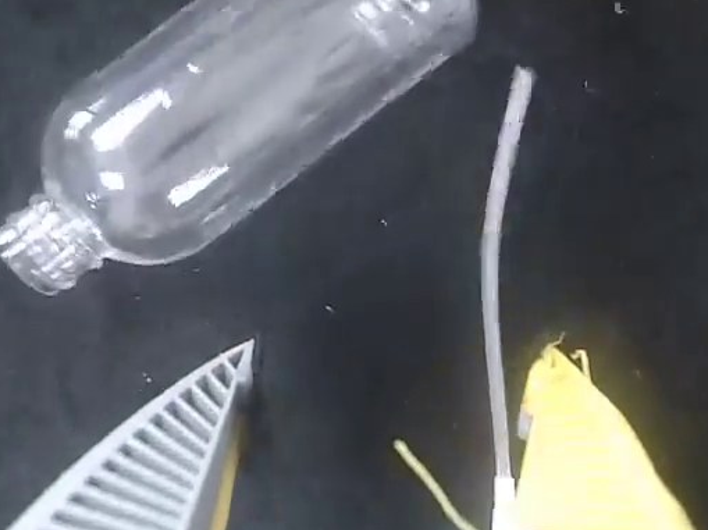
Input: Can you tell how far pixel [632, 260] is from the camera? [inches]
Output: 6.3 inches or so.
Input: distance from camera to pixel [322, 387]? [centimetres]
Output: The camera is 15.6 centimetres from pixel [322, 387].
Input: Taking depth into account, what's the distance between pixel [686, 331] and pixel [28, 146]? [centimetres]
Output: Straight line: 17.3 centimetres.
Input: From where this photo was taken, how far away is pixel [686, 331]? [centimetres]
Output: Estimated at 15.9 centimetres.
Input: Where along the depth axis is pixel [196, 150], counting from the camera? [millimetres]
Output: Looks like 133 millimetres.
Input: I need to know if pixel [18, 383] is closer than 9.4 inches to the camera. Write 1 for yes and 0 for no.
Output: 1
